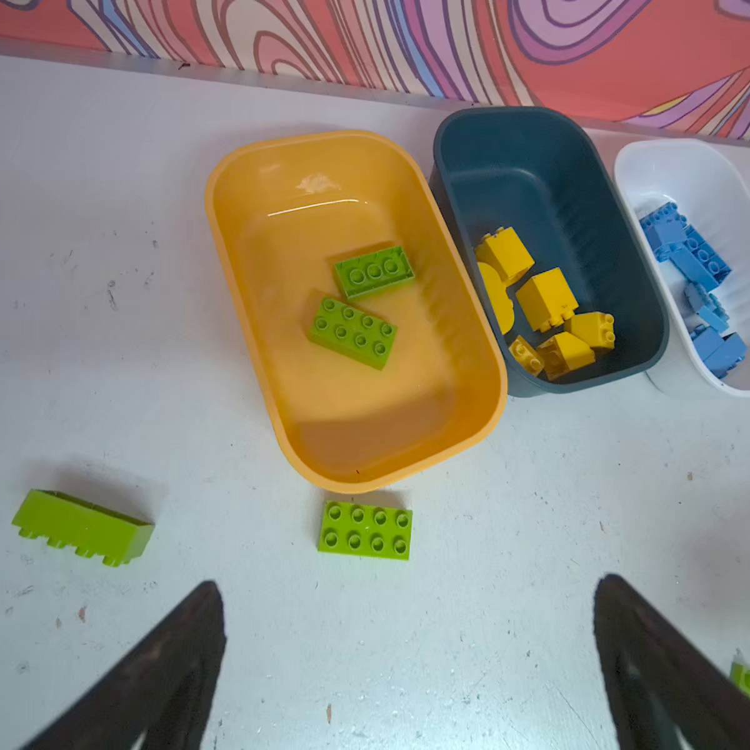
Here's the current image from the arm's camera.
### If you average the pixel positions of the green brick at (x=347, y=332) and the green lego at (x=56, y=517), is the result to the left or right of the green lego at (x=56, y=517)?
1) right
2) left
1

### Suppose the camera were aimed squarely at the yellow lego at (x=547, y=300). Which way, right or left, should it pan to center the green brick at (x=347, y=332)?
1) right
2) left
2

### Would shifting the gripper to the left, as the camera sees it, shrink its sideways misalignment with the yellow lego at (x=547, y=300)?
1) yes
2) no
2

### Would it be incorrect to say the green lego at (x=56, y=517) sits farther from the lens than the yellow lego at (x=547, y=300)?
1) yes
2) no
1

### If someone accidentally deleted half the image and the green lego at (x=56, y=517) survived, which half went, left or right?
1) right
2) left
1

